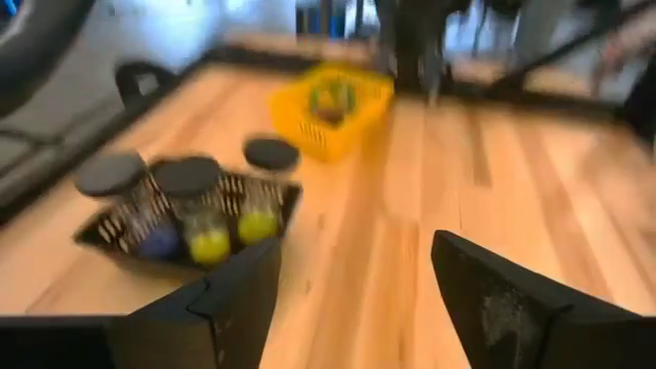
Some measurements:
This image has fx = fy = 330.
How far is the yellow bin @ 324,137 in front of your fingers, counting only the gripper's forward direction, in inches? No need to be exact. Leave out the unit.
11
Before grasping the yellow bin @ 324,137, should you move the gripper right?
no
